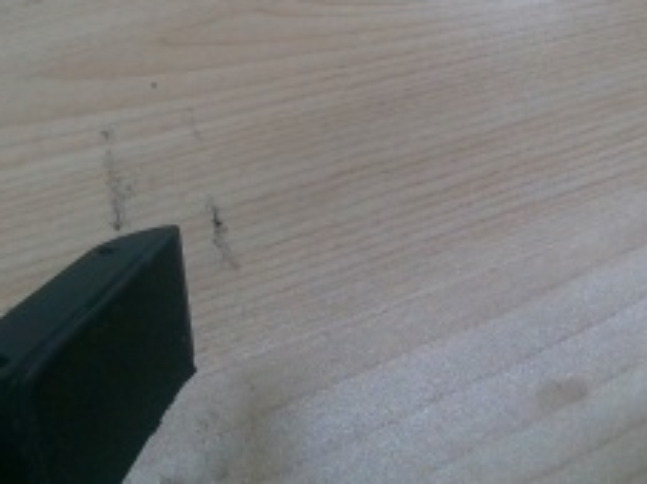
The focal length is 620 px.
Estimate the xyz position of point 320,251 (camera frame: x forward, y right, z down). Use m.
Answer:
(0.137, 0.000, 0.002)

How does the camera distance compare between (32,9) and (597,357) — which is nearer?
(597,357)

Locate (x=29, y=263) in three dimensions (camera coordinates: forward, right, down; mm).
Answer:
(144, -63, 4)

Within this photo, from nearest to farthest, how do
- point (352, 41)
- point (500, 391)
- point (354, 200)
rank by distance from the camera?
point (500, 391)
point (354, 200)
point (352, 41)

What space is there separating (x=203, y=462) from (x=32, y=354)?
62mm

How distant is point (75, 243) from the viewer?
14.5 cm

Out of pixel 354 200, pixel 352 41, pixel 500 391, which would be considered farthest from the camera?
pixel 352 41

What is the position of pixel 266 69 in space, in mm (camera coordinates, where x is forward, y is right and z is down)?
(163, -14, -45)

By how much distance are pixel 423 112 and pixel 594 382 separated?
7.4 cm

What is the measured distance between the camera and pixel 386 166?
14.4 cm

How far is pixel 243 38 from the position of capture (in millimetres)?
169

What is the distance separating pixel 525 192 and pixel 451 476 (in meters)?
0.064

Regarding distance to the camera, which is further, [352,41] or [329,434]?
[352,41]

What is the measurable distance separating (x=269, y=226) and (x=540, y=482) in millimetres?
76

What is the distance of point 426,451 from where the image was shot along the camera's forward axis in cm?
11.5

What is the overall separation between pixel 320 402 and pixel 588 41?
11.5 centimetres

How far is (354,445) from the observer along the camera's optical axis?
0.117 m

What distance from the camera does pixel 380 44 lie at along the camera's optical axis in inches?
6.40

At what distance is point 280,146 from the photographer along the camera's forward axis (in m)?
0.151

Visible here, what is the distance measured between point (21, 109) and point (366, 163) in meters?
0.089

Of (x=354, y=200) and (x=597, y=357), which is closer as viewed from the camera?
(x=597, y=357)

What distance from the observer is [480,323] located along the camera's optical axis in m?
0.124

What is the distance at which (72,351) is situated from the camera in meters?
0.069
